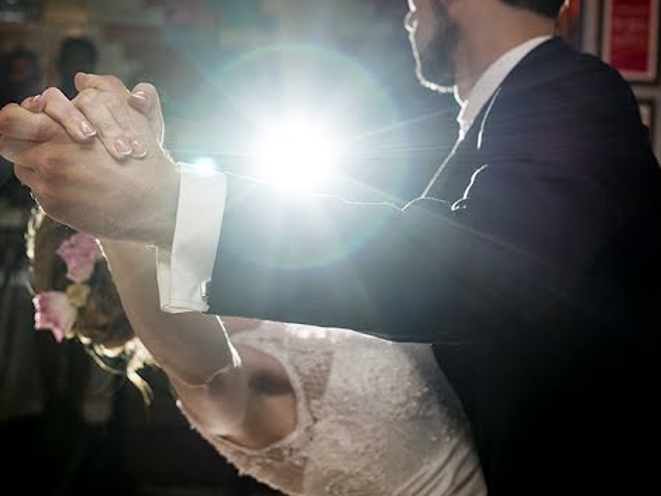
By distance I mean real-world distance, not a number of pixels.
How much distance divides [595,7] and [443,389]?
9.06 ft

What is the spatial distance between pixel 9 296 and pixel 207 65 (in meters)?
2.62

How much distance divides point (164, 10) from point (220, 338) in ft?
20.2

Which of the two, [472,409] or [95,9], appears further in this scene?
[95,9]

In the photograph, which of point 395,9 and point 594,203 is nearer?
point 594,203

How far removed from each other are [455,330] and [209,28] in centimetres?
645

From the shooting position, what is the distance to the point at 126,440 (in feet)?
16.3

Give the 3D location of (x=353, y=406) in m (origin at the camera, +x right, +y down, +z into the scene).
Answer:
(0.03, 0.20, 1.37)

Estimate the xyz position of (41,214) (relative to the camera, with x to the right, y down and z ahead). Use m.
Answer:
(-0.54, -0.06, 1.99)

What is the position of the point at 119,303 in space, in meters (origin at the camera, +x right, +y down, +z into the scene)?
(-0.36, 0.10, 1.84)

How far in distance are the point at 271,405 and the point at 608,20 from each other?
9.32 feet

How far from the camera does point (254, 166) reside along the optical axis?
6.16 feet

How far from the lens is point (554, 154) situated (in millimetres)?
1045

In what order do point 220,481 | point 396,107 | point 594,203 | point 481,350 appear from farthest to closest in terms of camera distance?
point 396,107 → point 220,481 → point 481,350 → point 594,203

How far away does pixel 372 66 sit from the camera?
7520mm

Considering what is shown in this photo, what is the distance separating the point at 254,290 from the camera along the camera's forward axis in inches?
35.9

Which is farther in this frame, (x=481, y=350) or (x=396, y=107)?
(x=396, y=107)

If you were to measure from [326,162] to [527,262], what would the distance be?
3.18 meters

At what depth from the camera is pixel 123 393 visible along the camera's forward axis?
4618 mm

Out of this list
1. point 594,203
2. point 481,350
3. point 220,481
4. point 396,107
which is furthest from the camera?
point 396,107

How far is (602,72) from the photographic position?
1.21 meters

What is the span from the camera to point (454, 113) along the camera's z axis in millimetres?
3120

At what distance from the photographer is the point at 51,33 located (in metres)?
6.89
